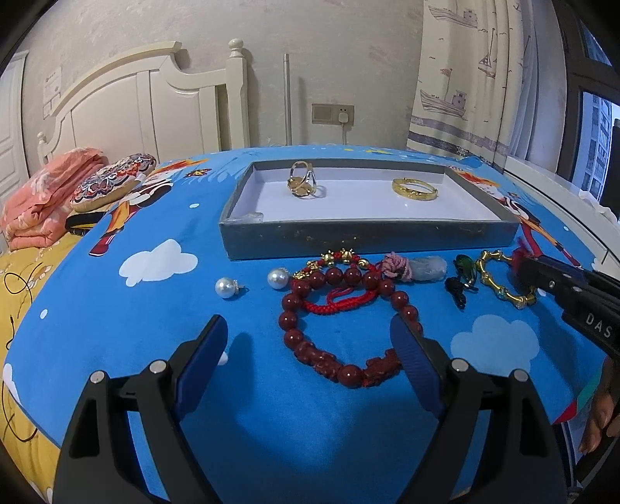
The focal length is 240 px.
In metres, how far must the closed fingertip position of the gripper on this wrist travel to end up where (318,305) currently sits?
0.016

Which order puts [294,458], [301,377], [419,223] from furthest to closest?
[419,223] → [301,377] → [294,458]

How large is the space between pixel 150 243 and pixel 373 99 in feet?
3.228

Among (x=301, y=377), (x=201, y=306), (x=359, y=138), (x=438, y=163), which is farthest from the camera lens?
(x=359, y=138)

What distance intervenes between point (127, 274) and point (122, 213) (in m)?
0.163

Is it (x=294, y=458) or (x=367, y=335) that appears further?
(x=367, y=335)

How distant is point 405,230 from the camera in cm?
17.1

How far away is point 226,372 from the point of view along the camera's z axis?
0.107 metres

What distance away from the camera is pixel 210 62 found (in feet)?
2.250

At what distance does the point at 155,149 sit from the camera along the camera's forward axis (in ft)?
2.795

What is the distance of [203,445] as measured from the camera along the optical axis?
0.074 m

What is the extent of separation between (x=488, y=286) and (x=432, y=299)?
0.060 meters

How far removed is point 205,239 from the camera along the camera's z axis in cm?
20.6

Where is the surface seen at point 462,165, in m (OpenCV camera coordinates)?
(0.383, -0.222, 0.476)

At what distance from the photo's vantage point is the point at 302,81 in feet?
2.540

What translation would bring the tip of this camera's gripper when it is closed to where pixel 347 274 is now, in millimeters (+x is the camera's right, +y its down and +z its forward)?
(25, -22, 23)

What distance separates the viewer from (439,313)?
135 millimetres

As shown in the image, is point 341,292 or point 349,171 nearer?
point 341,292

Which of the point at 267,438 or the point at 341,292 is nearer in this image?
the point at 267,438

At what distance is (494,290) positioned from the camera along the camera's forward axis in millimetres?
146

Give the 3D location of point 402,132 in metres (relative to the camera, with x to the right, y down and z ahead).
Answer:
(0.413, -0.544, 0.900)

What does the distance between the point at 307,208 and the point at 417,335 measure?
184mm

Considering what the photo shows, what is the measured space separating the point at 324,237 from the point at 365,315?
0.063 m

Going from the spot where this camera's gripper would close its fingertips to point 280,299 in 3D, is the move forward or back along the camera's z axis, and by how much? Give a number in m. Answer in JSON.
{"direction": "forward", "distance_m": 0.019}

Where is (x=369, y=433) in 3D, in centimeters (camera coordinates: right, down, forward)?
(2.7, 7.9, 8.2)

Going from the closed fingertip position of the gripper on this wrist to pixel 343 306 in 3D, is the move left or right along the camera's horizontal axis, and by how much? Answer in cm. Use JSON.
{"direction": "right", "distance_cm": 2.1}

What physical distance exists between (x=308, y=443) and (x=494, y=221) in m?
0.226
